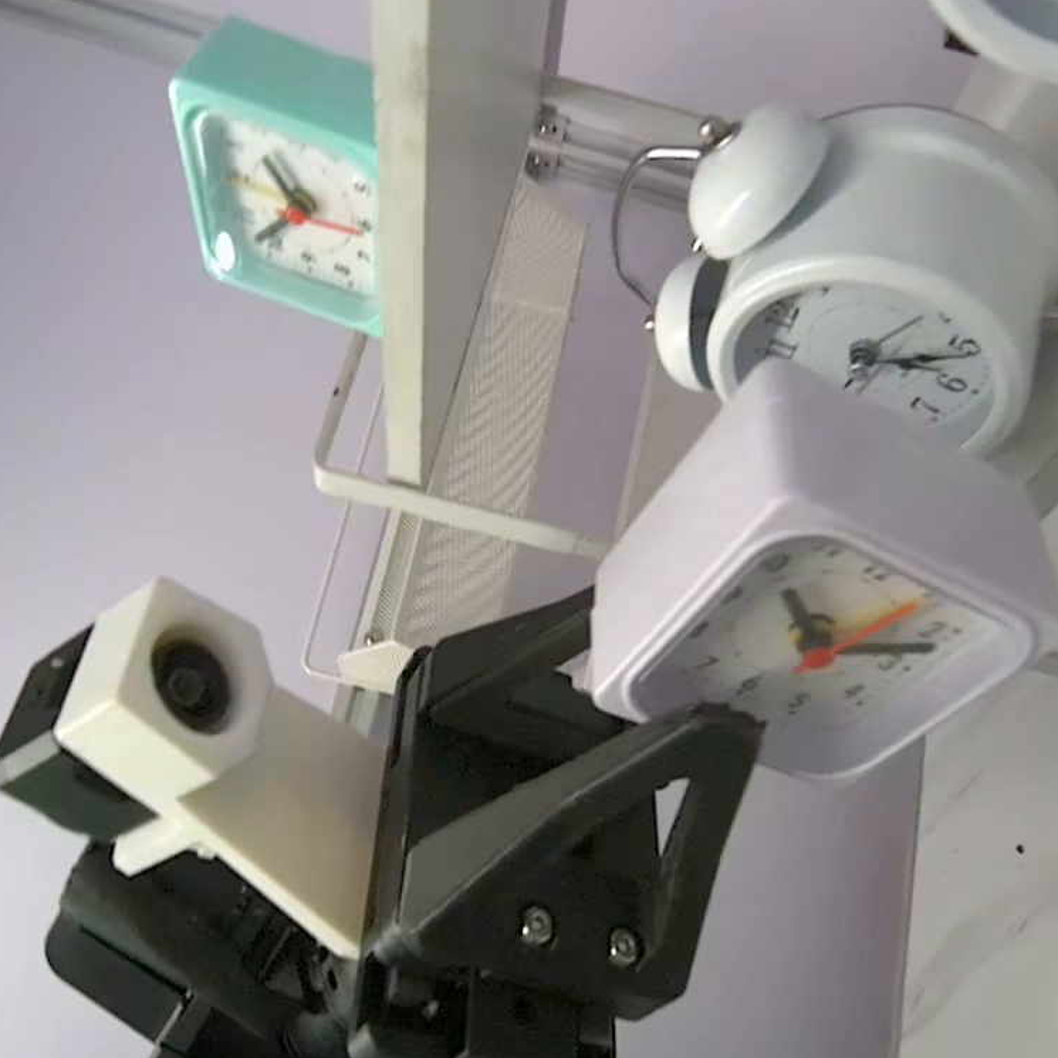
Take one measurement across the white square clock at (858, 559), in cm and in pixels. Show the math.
Actual size ≈ 5.6 cm
Edges: (765, 732), (927, 432)
Apparent size = √((927 − 765)² + (732 − 432)²) = 341 px
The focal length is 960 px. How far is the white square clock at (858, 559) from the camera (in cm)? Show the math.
Distance from the camera = focal length × actual size ÷ apparent size = 960 × 5.6 ÷ 341 = 15.8 cm
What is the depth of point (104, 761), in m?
0.176
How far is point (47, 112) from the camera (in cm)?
81.2
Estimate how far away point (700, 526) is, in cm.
15.4
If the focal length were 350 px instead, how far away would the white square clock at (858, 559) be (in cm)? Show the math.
Distance from the camera = focal length × actual size ÷ apparent size = 350 × 5.6 ÷ 341 = 5.7 cm
